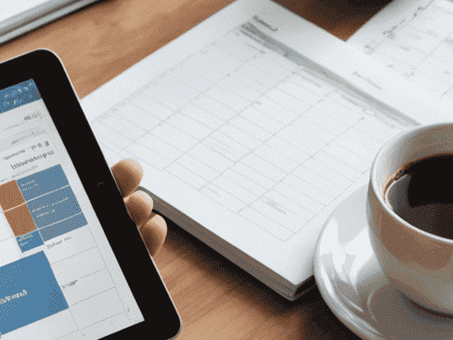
the white saucer located at <433, 330> distance from the paper document located at <256, 133> = 168 millimeters
point <314, 186> to point <259, 258> straight line = 63 millimeters
distance from camera to the white saucer located at <433, 330> = 1010 millimeters
depth at the paper document located at <256, 133> = 1106 millimeters
viewer distance to point <314, 186> = 1079 millimeters
lens-to-point <259, 258> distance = 1045 millimeters
point <288, 253> range from camera = 1048 millimeters
